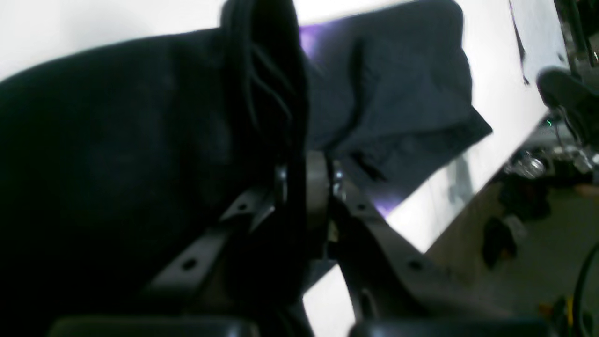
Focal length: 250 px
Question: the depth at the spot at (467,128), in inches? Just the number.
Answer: 11.9

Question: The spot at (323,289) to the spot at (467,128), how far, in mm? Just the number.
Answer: 253

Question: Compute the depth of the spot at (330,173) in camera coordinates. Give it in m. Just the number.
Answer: 0.098

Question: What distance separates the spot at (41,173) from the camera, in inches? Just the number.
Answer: 3.6

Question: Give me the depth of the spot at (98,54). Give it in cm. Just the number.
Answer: 10.5

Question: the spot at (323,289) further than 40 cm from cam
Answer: no

